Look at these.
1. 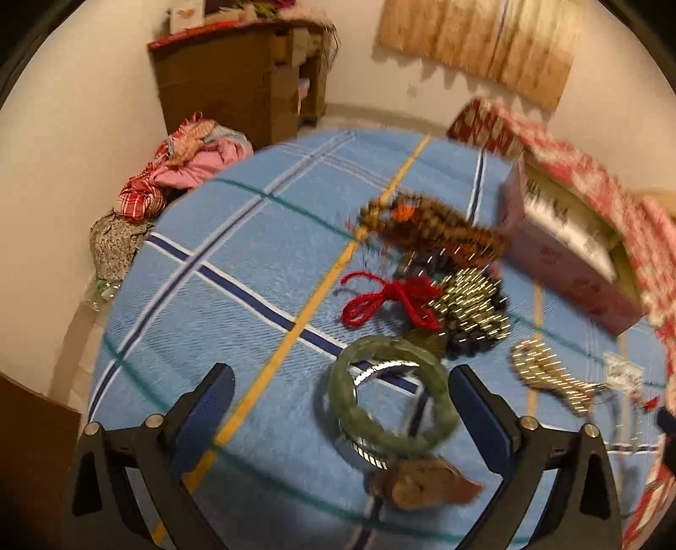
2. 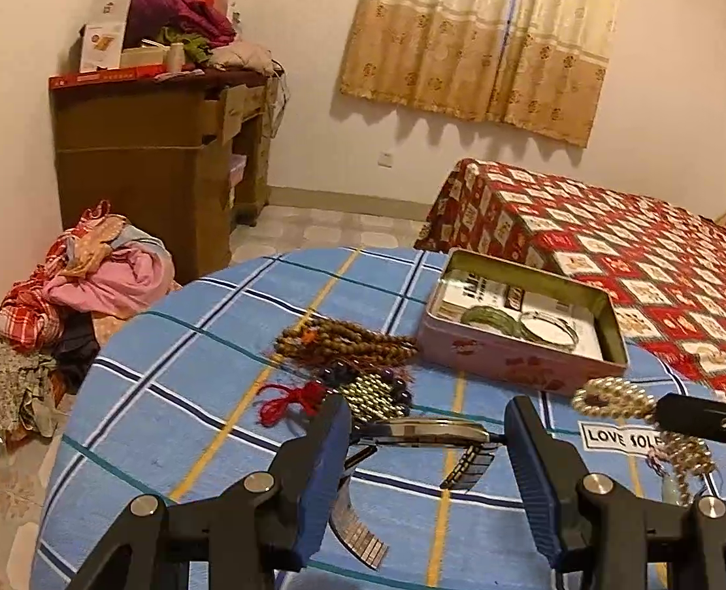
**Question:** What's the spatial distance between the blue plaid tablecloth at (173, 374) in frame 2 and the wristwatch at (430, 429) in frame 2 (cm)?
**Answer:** 25.1

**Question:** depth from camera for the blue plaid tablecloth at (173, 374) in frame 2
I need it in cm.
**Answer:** 29.3

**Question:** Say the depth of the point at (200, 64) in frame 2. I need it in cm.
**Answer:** 124.3

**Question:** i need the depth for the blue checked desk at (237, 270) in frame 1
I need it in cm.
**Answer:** 14.9

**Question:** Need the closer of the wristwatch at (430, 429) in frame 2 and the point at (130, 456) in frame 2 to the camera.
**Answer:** wristwatch at (430, 429) in frame 2

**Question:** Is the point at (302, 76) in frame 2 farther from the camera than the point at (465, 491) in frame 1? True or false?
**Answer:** True

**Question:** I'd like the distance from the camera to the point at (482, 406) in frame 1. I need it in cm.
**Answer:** 7.5

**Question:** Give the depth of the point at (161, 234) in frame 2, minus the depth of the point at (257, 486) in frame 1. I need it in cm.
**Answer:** 108.6

